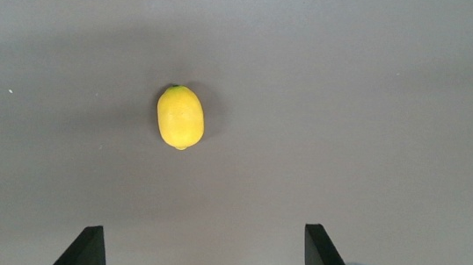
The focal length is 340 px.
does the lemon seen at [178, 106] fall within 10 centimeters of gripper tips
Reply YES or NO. NO
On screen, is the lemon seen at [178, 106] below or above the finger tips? above
